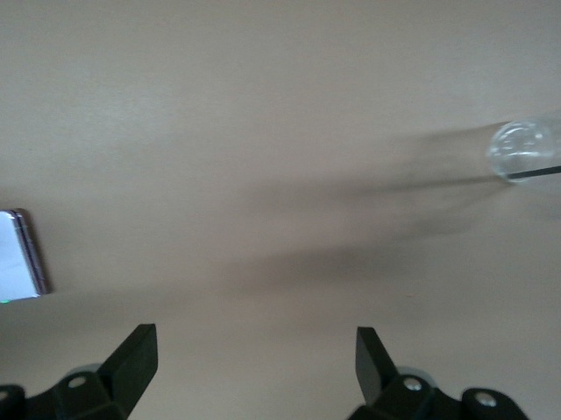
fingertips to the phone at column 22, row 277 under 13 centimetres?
no
